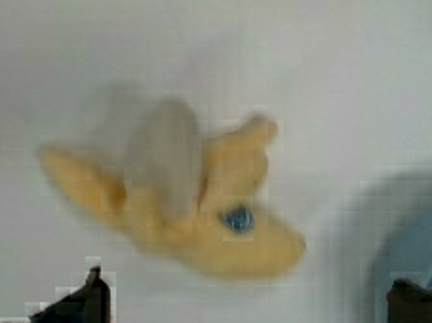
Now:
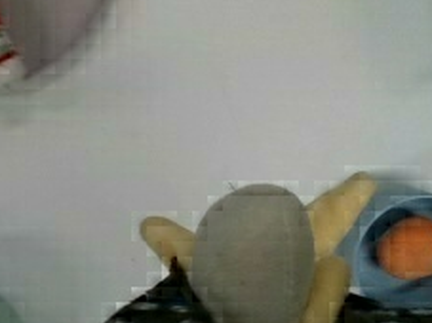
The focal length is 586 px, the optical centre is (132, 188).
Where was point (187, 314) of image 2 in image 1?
on the gripper
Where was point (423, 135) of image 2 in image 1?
out of view
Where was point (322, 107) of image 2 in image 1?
out of view
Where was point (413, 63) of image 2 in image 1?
out of view
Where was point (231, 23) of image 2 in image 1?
out of view
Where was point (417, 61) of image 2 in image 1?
out of view
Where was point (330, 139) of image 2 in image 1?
out of view
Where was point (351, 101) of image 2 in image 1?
out of view
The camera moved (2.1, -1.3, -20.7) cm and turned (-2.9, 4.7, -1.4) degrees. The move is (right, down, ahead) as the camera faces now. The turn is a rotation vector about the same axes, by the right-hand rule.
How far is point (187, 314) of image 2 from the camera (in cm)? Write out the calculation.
In image 1: it moves with the camera, so can't triangulate
Estimated depth ≈ 13.6 cm
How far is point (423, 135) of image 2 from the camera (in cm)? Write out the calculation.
In image 1: out of view, so can't triangulate
Estimated depth ≈ 49.3 cm
